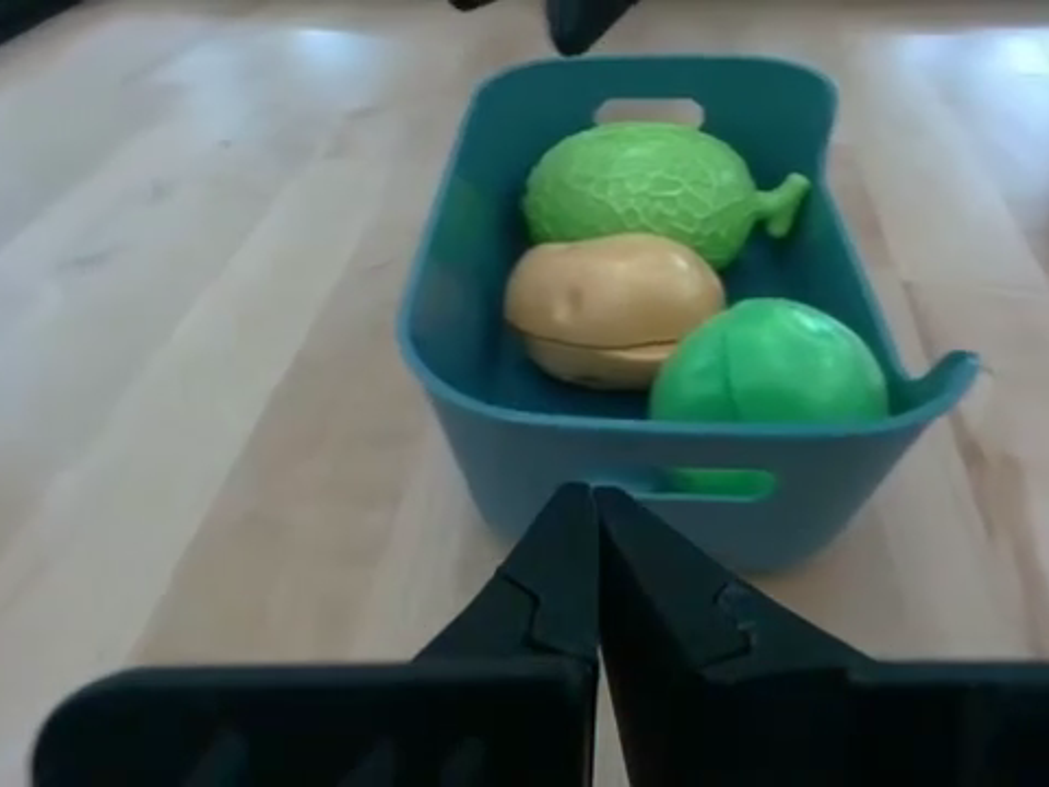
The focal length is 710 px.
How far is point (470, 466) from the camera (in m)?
0.141
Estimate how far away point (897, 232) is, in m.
0.252
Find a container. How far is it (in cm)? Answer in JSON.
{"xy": [540, 433], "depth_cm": 12.0}
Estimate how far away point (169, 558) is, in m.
0.168
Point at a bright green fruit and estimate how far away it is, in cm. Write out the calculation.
Pixel: (652, 178)
Opposite edges: (532, 172), (796, 210)
Apparent span = √((796 - 532)² + (210 - 172)²) = 267 px
Real span ≈ 7.9 cm
Distance from the camera = focal length × real span / apparent span = 710 × 7.9 / 267 = 21.0 cm
